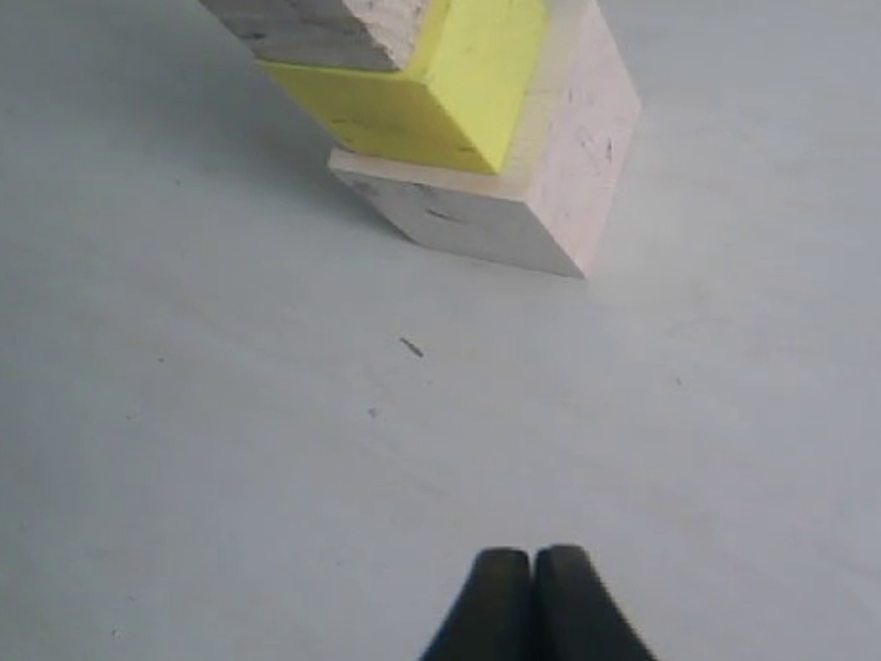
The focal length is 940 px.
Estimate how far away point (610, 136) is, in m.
0.367
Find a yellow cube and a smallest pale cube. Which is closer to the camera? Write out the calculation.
Yellow cube: pixel (444, 111), depth ≈ 27.7 cm
Smallest pale cube: pixel (534, 216), depth ≈ 32.2 cm
Depths: 27.7 < 32.2
Closer: yellow cube
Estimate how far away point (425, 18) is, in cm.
26.6
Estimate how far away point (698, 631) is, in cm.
33.2
